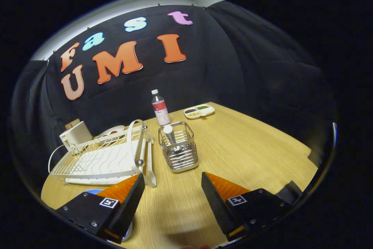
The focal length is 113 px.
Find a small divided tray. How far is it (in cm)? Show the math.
Position in the image: (199, 111)
Edges: (184, 115), (214, 107)
Apparent span = √((214 - 184)² + (115 - 107)²) = 31 px
Physical span ≈ 15.9 cm
Distance from the camera = focal length · physical span / apparent span = 113 · 15.9 / 31 = 58.0 cm
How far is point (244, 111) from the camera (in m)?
0.823
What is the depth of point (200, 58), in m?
0.633
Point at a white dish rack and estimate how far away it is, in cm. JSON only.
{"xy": [102, 159], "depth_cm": 36.9}
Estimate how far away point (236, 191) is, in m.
0.080
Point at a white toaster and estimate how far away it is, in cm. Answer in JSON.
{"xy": [75, 135], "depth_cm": 46.2}
